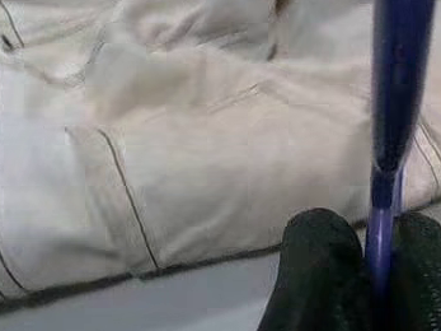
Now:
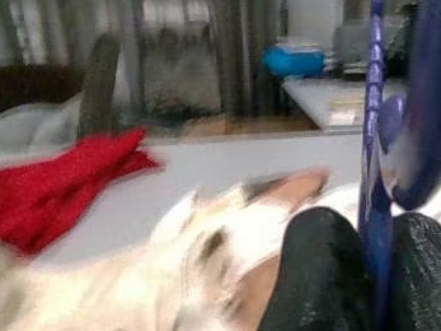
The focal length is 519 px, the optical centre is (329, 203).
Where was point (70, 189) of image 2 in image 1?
out of view
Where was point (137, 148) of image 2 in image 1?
out of view
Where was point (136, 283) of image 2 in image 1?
out of view
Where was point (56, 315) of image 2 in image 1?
out of view
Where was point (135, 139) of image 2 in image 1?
out of view
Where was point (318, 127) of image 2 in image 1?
out of view
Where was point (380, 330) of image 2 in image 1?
on the gripper
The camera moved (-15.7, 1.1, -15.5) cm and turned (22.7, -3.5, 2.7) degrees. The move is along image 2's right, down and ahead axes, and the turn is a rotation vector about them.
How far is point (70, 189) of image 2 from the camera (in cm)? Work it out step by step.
In image 1: out of view, so can't triangulate
Depth ≈ 63.3 cm
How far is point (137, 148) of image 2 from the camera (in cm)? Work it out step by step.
In image 1: out of view, so can't triangulate
Depth ≈ 82.1 cm
